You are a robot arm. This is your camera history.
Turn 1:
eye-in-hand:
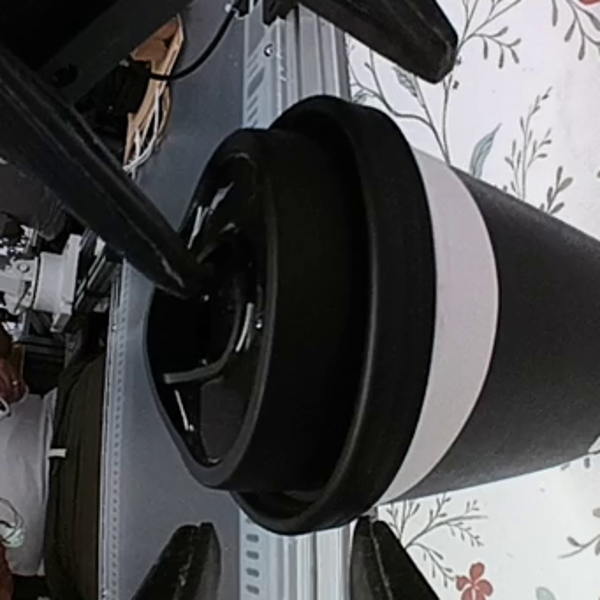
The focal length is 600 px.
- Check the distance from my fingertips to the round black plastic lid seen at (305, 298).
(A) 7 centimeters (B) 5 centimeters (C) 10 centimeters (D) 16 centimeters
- B
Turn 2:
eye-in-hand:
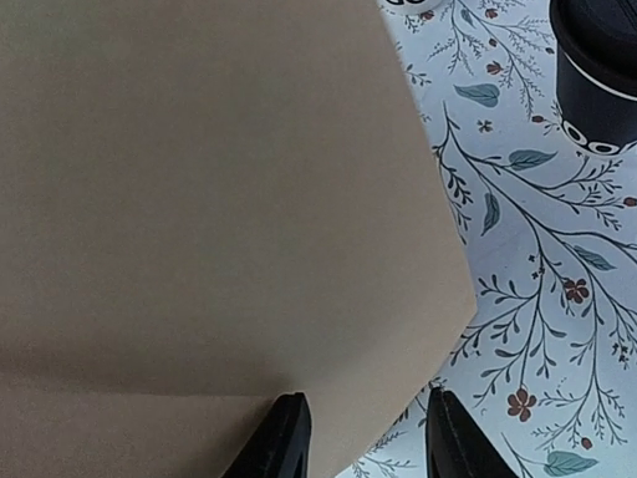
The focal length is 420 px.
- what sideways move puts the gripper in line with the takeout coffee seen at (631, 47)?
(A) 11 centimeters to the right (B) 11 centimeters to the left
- A
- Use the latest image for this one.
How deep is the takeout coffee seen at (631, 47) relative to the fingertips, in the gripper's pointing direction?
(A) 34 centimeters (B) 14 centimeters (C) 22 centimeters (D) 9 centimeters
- D
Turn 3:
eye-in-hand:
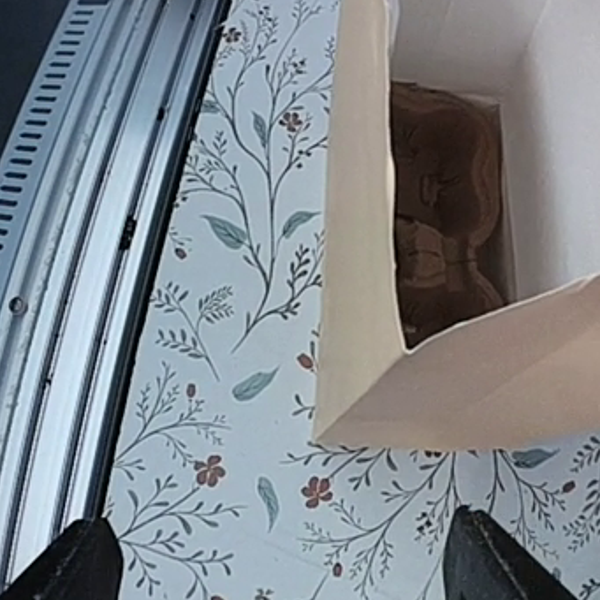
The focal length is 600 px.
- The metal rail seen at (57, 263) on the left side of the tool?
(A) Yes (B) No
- A
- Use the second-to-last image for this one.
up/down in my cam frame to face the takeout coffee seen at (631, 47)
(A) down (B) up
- B
